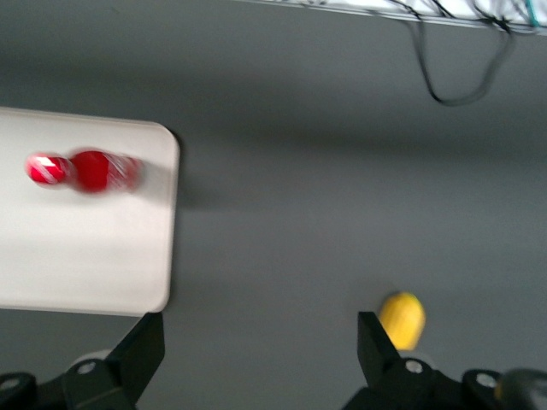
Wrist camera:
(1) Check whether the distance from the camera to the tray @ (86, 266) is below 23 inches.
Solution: yes
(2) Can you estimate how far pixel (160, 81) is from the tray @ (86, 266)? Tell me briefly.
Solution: 10.9 inches or so.
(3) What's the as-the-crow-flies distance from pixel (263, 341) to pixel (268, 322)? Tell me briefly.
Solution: 1.2 inches
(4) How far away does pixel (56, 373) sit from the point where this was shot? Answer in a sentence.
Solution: I'd estimate 18.3 inches.
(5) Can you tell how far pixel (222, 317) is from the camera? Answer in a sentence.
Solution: The depth is 19.0 inches.
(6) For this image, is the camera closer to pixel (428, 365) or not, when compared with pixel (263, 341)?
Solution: yes
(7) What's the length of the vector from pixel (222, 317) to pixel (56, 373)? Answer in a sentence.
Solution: They're about 9.7 inches apart.
